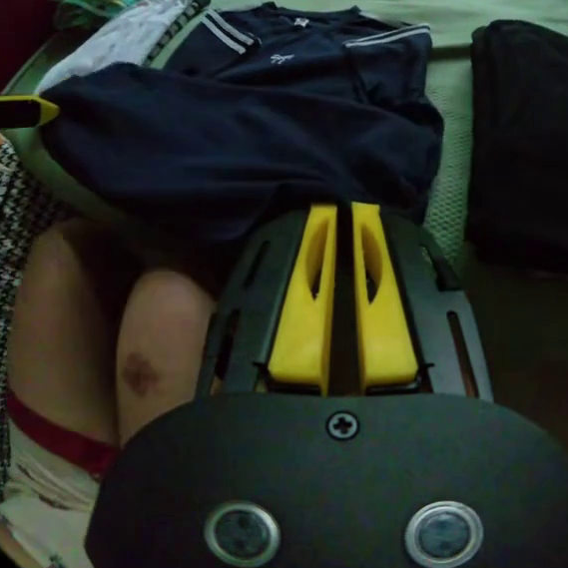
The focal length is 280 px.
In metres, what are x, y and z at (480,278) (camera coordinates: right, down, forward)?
(0.179, 0.002, 0.215)

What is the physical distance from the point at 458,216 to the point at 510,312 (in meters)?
0.11

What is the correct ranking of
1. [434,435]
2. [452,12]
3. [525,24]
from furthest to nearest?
[452,12] > [525,24] > [434,435]

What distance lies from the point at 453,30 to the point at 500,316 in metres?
0.51

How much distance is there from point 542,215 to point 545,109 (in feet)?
0.41

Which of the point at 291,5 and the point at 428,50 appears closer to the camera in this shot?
the point at 428,50

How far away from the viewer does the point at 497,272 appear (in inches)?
8.25

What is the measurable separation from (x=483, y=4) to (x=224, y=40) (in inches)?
23.95

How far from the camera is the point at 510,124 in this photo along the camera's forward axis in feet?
0.52

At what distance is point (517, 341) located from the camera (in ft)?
0.64

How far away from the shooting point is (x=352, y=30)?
0.31m

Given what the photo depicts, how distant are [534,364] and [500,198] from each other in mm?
162

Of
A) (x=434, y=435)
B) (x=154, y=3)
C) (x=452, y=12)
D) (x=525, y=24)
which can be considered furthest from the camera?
(x=154, y=3)

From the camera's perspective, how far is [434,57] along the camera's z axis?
0.913 feet

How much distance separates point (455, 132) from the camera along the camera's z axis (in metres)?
0.25

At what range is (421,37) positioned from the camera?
264 millimetres

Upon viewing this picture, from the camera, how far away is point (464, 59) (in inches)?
10.48

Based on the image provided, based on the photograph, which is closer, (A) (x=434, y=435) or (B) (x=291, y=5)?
(A) (x=434, y=435)

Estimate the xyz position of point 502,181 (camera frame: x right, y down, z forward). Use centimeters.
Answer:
(16.8, -7.3, 16.0)

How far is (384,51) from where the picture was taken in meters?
0.27

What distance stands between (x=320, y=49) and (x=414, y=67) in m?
0.14

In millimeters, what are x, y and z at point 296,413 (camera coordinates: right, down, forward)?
(2, 27, 56)

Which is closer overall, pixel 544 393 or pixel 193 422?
pixel 193 422
